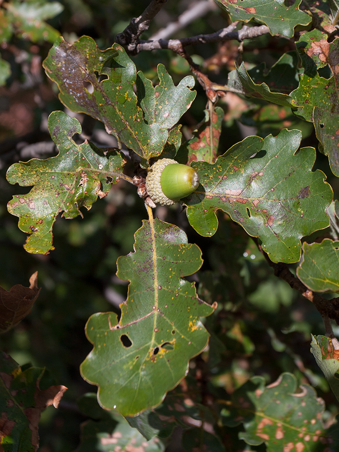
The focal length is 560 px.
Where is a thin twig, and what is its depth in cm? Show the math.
Position in the image: (205, 38)
Opposite edges: (134, 48), (268, 28)
Size in pixels = √((268 - 134)² + (48 - 28)²) = 135 px
Physical size ≈ 5.8 cm
Depth = focal length × physical size / size in pixels = 560 × 5.8 / 135 = 24.1 cm
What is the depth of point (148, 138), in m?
0.218
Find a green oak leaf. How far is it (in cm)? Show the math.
Position in the image: (148, 323)
Opposite edges: (121, 412), (176, 227)
Size in pixels = √((176 - 121)² + (412 - 227)²) = 193 px
Physical size ≈ 7.0 cm
Depth = focal length × physical size / size in pixels = 560 × 7.0 / 193 = 20.3 cm
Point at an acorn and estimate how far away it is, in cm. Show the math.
Position in the image: (170, 181)
Opposite edges: (146, 186), (198, 176)
Size in pixels = √((198 - 146)² + (186 - 176)²) = 53 px
Physical size ≈ 2.0 cm
Depth = focal length × physical size / size in pixels = 560 × 2.0 / 53 = 21.1 cm
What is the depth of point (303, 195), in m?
0.215
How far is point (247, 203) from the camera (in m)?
0.220
